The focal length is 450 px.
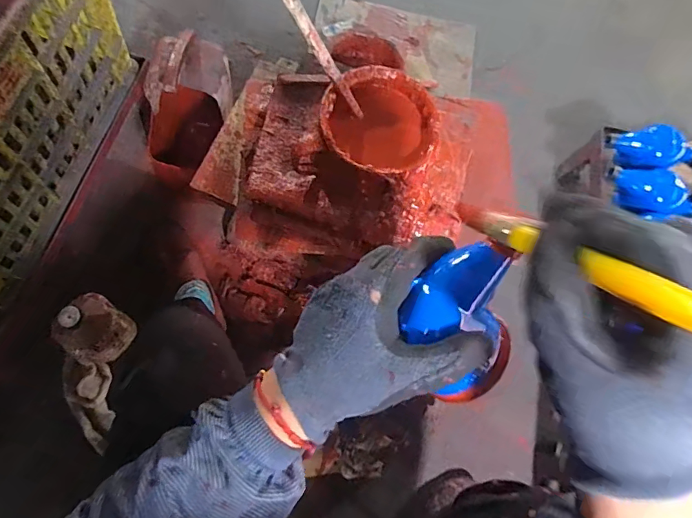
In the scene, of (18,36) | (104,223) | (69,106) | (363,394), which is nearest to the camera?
(363,394)

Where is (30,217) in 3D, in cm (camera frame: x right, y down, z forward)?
(-54.5, -7.1, 70.9)

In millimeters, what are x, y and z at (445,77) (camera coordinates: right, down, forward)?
(254, -477, 1214)

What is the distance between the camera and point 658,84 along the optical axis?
1.283m

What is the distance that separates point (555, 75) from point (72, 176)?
1.291 m

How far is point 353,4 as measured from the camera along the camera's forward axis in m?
1.282

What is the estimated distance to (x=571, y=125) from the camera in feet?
4.115

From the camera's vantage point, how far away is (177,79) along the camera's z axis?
27.61 inches

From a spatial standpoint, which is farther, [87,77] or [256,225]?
[87,77]

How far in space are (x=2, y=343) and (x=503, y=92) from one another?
135.7 cm

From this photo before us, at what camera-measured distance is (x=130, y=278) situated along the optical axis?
94.6 cm

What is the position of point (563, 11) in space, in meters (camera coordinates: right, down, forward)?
(0.601, -0.698, 1.347)

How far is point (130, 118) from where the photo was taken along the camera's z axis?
985 mm

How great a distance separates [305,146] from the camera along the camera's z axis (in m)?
0.519

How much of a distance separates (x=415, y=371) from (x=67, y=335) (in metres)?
0.630

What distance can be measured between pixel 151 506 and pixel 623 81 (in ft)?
4.824

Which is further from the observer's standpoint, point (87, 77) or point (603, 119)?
point (603, 119)

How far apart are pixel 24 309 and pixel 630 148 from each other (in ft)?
3.888

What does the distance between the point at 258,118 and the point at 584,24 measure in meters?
1.105

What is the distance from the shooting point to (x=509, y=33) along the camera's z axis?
138.2cm

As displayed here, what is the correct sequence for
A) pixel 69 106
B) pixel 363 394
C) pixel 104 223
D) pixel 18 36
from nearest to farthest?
pixel 363 394
pixel 18 36
pixel 69 106
pixel 104 223

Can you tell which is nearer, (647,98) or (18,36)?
(18,36)

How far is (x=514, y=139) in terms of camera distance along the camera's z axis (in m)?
1.299
